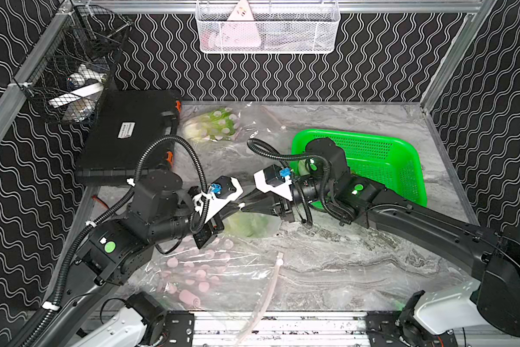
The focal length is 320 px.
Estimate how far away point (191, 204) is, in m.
0.591
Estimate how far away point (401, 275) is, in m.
0.845
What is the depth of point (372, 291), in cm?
82.0
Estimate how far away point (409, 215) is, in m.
0.522
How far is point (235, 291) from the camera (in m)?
0.816
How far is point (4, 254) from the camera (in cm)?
70.5
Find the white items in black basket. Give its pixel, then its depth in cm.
(85, 87), 76.5 cm
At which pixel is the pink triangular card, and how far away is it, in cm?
(241, 29), 88.2 cm
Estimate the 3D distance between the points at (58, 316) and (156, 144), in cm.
25.5
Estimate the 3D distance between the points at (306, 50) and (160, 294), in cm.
75.3
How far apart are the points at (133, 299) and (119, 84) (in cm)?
79.3
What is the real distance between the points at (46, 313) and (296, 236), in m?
0.620
